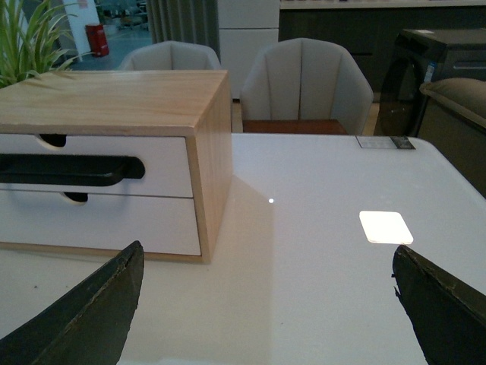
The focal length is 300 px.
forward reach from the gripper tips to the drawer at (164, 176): 23.9 cm
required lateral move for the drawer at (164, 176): left
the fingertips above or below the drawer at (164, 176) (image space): below
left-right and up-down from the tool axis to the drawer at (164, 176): 10.2 cm left, 10.0 cm down
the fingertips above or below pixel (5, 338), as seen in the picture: above
